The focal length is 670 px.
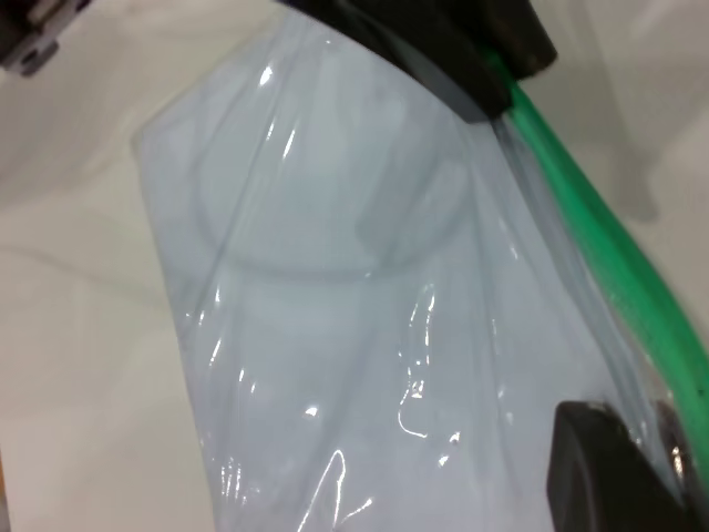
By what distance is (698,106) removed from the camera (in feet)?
0.730

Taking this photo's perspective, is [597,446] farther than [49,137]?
No

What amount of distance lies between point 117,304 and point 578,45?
0.244 m

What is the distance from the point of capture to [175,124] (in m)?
0.352

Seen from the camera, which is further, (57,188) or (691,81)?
(57,188)

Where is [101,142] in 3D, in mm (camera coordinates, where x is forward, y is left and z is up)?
(386, 140, 73)

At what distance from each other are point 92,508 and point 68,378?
0.226ft

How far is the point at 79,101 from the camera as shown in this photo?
40.7 cm

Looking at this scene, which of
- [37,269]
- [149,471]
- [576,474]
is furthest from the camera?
[37,269]

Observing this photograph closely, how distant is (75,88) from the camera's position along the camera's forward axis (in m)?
0.413

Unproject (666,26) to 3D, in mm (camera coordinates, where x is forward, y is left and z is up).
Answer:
(234, -109, 85)

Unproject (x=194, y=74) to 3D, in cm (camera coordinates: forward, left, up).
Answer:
(35.7, 8.1, 10.4)

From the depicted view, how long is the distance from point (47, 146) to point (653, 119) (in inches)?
13.37

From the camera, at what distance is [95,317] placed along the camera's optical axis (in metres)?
0.350

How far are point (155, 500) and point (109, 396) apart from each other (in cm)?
6.1

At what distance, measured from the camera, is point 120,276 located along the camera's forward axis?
0.349m

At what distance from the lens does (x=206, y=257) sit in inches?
11.04

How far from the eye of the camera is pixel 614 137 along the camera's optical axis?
235mm

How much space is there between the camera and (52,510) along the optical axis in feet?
1.083

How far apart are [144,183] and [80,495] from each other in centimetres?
15.7

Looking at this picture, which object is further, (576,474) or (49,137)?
(49,137)

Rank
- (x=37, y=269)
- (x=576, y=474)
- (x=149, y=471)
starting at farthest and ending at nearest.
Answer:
(x=37, y=269) > (x=149, y=471) > (x=576, y=474)

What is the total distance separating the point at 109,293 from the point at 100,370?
0.131 ft
